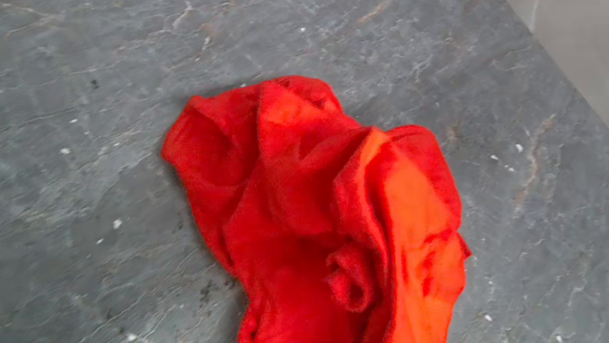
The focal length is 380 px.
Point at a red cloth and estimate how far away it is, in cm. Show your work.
Position in the image: (280, 203)
Endpoints: (244, 316), (469, 255)
Size in pixels = sqrt((469 - 244)**2 + (316 - 255)**2) = 233 px
Physical size ~ 15.2 cm
Distance from the camera = focal length * physical size / size in pixels = 380 * 15.2 / 233 = 24.8 cm
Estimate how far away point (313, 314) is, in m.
0.251
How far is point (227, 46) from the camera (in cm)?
38.6
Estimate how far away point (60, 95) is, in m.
0.312
